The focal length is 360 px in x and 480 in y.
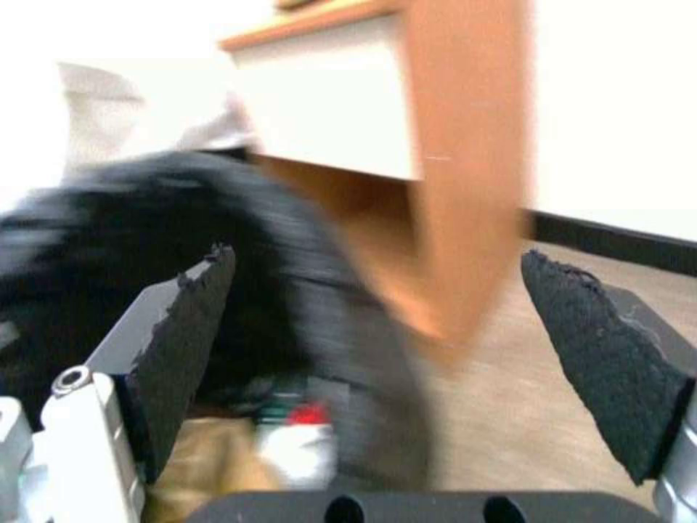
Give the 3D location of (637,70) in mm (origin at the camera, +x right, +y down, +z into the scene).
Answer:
(408, -206, 501)

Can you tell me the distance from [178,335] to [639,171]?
2.286 ft

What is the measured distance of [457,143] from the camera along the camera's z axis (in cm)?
49.1

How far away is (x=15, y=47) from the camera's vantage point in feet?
1.290

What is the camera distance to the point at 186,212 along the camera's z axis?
268 millimetres

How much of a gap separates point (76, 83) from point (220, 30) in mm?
313

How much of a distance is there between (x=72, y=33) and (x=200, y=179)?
35.1 centimetres

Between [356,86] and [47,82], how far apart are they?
370mm

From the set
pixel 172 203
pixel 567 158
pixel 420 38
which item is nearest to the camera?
pixel 172 203

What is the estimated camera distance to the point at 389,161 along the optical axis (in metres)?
0.437

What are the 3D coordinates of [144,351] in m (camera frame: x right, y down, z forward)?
(-0.043, 0.014, 0.074)

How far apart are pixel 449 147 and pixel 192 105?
1.594 ft

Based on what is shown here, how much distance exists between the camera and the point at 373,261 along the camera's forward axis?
72.4 centimetres

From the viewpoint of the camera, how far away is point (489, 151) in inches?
22.18

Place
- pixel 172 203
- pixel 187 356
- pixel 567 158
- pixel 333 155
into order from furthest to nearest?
pixel 567 158, pixel 333 155, pixel 172 203, pixel 187 356

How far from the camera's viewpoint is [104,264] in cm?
27.3

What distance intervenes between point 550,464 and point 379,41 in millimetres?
444

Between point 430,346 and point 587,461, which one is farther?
point 430,346

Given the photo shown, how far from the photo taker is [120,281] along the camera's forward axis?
0.937ft

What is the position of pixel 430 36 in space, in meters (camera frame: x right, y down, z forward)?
(0.093, -0.197, 0.408)

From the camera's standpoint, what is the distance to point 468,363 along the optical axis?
59.0 centimetres

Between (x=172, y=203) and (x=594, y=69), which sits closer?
(x=172, y=203)

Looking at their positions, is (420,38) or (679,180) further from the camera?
(679,180)
